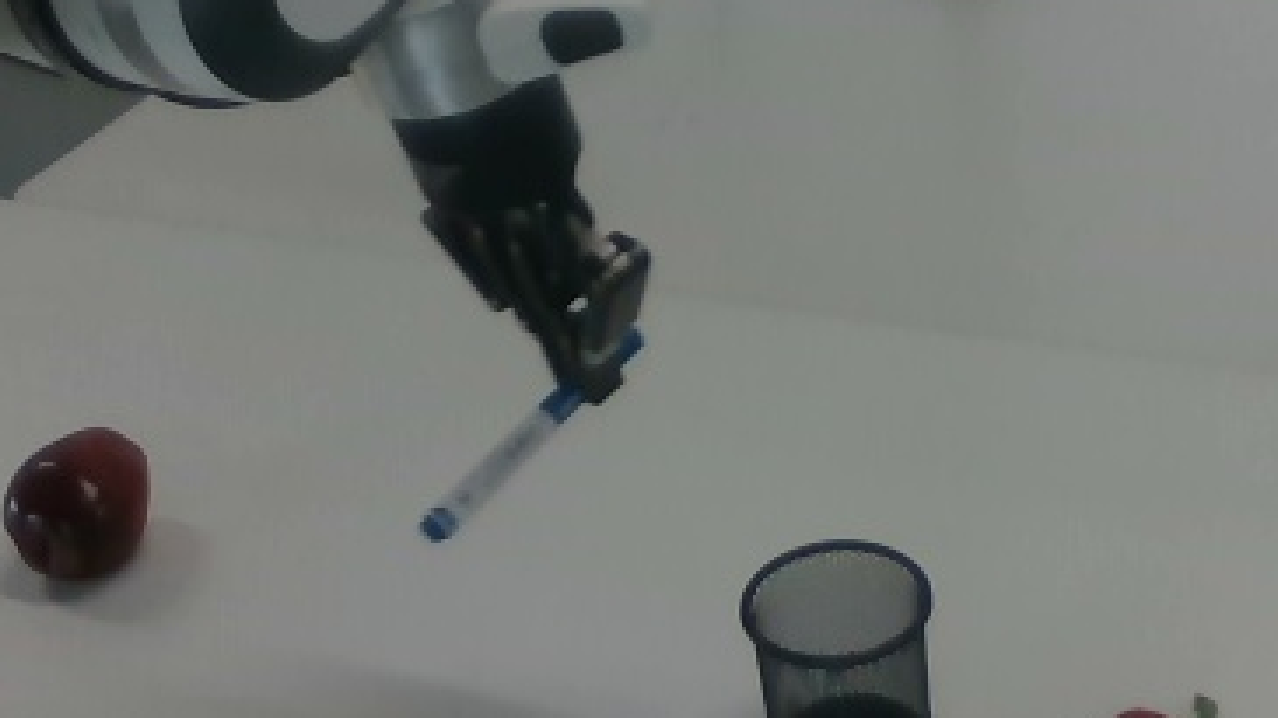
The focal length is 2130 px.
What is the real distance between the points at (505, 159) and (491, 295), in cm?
11.8
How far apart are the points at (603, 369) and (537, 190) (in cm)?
11.2
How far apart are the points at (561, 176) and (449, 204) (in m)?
0.049
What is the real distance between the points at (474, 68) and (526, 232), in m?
0.097
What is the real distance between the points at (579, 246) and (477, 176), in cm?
5.6
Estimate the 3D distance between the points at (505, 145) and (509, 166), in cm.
1.0
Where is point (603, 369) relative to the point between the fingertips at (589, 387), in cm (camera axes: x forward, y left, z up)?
-2.7, -0.7, 0.8
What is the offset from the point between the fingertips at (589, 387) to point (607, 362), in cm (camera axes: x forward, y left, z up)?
-2.7, -0.9, 1.1
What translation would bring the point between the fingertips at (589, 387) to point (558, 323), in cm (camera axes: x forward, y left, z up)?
-4.7, 1.3, 2.8
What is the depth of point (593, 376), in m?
0.979
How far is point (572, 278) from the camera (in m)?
0.953
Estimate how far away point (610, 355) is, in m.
0.977
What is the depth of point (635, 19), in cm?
84.8
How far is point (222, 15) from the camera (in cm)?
73.8
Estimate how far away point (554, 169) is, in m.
0.897
